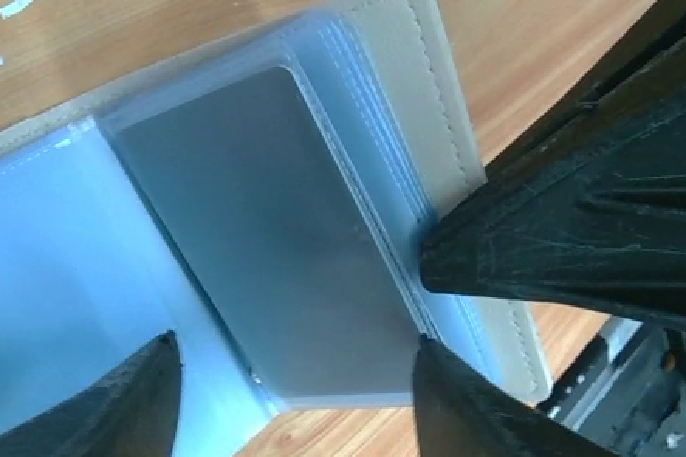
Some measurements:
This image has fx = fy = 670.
fingertip advance needed to reach the beige cover at (389, 10): 3.2 cm
left or right from the gripper to the beige cover at (389, 10): right
